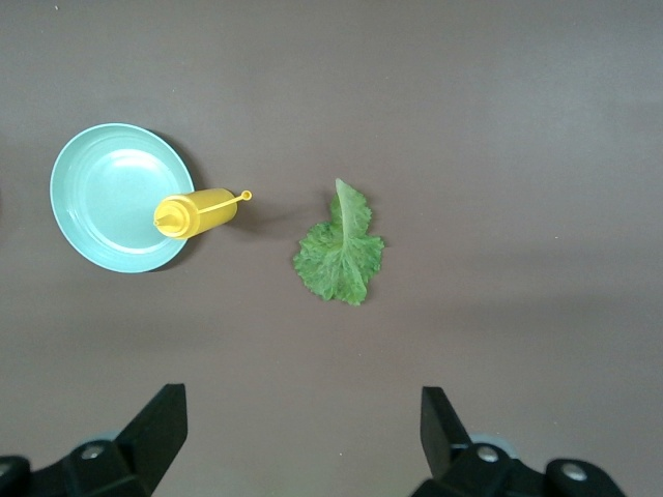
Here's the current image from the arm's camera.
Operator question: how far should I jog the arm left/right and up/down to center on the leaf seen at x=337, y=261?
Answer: right 0.019m / up 0.000m
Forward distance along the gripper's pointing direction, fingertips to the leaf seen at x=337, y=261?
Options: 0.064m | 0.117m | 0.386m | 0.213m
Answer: 0.386m
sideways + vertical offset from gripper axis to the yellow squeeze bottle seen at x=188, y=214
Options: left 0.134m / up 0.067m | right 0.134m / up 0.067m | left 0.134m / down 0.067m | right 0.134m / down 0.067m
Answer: left 0.134m / up 0.067m
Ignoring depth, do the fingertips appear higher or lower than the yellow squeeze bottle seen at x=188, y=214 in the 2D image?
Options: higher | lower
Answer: lower
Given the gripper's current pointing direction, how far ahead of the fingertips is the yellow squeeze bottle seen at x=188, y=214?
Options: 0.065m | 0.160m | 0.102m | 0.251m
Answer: 0.251m
